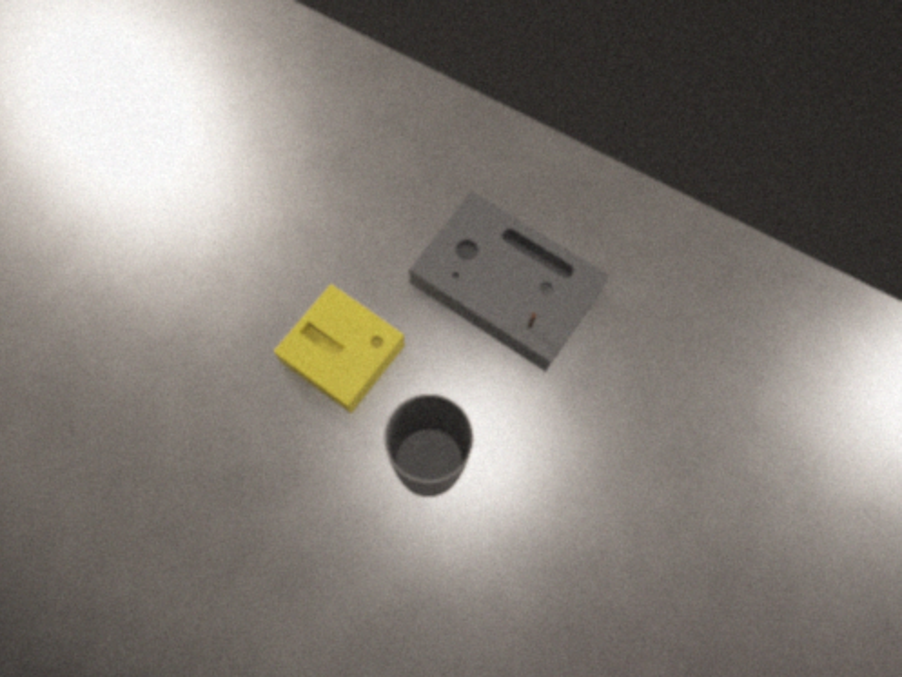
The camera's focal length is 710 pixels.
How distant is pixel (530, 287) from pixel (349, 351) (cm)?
19.7
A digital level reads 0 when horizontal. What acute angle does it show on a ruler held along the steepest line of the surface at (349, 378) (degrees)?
0
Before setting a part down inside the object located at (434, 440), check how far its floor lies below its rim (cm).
11.6
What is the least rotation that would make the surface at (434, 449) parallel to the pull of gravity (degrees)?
90
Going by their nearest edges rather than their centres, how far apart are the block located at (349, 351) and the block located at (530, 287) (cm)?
6.0
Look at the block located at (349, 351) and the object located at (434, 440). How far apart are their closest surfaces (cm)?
5.8
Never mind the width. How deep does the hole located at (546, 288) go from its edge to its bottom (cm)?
0.6
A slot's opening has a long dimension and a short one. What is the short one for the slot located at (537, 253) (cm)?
1.8
